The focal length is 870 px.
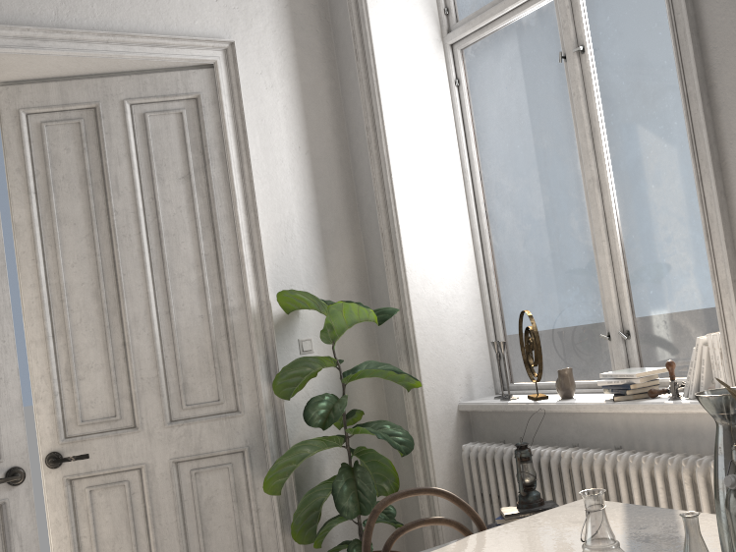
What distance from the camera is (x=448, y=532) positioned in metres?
4.34

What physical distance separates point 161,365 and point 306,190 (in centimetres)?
116

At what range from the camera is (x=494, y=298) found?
4.59m

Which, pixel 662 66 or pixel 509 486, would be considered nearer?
pixel 662 66

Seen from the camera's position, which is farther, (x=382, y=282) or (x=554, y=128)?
(x=382, y=282)

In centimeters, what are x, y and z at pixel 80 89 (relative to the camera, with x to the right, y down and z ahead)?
(-141, -91, 431)

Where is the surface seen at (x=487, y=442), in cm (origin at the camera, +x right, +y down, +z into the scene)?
(61, 84, 440)

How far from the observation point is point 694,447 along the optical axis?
3.33m

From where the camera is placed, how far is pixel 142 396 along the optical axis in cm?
424

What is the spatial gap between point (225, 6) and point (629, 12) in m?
2.02

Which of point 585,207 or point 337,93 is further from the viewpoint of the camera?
point 337,93

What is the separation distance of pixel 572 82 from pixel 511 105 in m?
0.48

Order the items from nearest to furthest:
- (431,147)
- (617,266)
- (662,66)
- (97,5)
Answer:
(662,66)
(617,266)
(97,5)
(431,147)

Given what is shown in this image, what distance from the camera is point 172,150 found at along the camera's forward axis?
172 inches

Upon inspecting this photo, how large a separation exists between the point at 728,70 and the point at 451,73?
2.10 metres

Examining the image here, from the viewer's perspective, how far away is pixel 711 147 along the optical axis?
110 inches

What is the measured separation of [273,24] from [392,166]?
3.30 ft

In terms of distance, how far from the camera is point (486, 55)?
14.8ft

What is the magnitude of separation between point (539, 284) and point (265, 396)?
1468 millimetres

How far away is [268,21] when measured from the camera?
4596 mm

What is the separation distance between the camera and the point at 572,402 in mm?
3789

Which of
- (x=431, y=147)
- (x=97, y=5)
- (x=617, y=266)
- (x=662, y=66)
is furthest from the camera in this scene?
(x=431, y=147)

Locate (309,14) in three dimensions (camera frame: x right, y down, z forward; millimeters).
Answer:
(-319, -1420, 4730)
